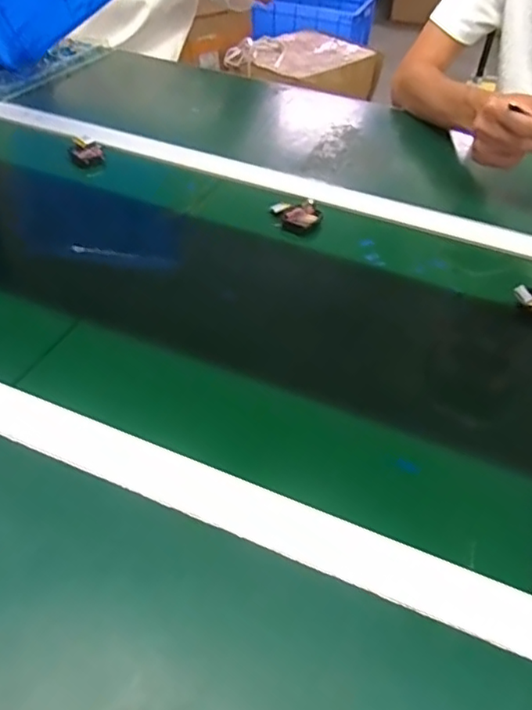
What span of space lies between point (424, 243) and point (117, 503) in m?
0.598

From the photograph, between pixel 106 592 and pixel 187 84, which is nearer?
pixel 106 592

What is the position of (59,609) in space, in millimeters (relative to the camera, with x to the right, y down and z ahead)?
(-126, 155, 354)

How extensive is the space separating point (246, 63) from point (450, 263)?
1745 millimetres

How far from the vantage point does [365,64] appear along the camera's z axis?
233.4 cm

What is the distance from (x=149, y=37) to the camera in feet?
3.793

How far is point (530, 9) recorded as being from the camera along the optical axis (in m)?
0.843

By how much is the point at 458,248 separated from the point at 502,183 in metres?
0.149

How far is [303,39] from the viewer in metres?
2.392

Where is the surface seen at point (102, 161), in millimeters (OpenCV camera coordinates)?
(-205, -241, 746)

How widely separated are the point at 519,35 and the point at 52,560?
2.971ft

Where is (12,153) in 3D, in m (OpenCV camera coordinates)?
(-0.395, -0.312, 0.924)

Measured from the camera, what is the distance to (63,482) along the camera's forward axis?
41.7 cm

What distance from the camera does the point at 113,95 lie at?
40.90 inches

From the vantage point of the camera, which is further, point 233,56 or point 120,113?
point 233,56

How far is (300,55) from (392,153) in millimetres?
1728

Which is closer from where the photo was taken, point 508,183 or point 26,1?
point 26,1

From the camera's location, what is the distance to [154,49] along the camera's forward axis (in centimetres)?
118.4

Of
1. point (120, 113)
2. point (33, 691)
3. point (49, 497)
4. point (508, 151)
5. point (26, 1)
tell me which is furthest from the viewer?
point (120, 113)

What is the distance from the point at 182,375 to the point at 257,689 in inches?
9.58

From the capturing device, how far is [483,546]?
402 mm

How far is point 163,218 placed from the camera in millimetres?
1080

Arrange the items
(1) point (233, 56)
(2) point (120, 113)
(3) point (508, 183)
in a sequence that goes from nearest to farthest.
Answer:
(3) point (508, 183) → (2) point (120, 113) → (1) point (233, 56)
